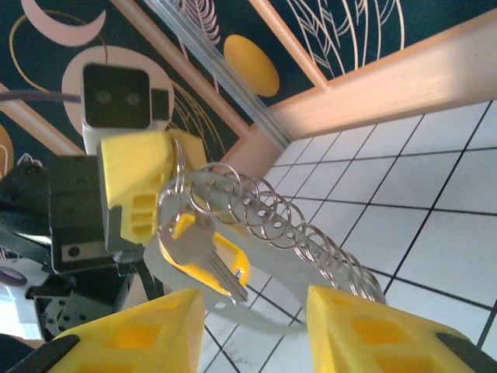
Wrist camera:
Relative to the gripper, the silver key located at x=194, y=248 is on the left.
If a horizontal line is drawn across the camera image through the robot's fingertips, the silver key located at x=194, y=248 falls above it.
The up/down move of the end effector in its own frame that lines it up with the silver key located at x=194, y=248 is 0.9 in down.
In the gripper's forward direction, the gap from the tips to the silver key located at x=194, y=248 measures 2.2 in.
